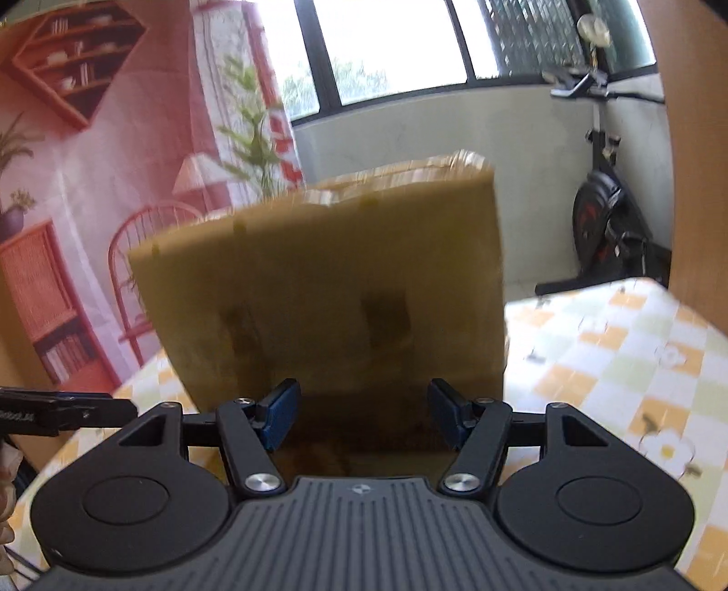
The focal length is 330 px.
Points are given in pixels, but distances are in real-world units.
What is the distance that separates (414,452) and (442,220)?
0.19m

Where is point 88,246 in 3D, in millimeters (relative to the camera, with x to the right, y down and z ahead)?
(-802, -163, 754)

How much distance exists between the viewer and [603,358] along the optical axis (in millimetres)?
295

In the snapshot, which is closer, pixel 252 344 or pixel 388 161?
pixel 252 344

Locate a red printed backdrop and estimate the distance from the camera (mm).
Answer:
(91, 182), 731 mm

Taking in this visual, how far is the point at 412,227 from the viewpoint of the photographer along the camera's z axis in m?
0.18

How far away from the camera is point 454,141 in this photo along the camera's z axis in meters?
1.40

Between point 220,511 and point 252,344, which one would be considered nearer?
point 220,511

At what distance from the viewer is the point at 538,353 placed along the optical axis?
339 millimetres

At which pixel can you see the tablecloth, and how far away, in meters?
[614, 355], 0.291 meters

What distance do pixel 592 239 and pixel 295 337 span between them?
1364mm

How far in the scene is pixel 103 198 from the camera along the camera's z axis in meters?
0.77

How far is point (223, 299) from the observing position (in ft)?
0.76

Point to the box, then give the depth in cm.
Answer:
[328,291], 21.0 cm

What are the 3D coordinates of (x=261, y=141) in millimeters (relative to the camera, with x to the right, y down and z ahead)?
(-396, -637, 1210)

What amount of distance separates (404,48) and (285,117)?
2.410 ft

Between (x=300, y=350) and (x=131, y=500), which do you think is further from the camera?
(x=300, y=350)

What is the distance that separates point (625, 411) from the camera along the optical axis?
223 millimetres

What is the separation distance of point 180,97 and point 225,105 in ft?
0.64

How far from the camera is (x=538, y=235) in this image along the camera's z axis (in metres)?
1.50

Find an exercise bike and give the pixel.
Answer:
(605,214)
